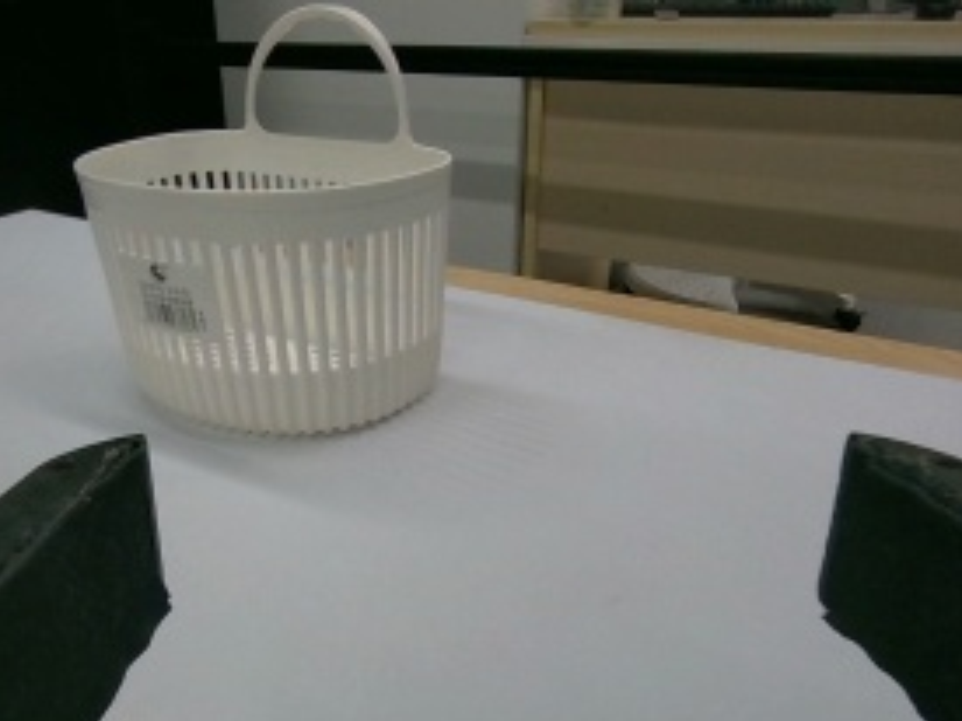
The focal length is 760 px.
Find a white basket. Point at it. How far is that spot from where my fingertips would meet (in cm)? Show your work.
Where the fingertips would meet: pixel (484, 464), depth ≈ 11.2 cm
White basket: pixel (271, 232), depth ≈ 26.2 cm
Ahead = object depth − fingertip depth = 26.2 − 11.2 = 15.0 cm
Right of the fingertips ≈ -6.2 cm
Down from the fingertips ≈ -7.1 cm
Distance = √(ahead² + right² + down²) = √(15.0² + (-6.2)² + (-7.1)²) = 17.7 cm
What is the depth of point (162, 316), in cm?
29.3
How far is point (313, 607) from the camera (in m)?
0.223
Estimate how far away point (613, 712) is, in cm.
18.8
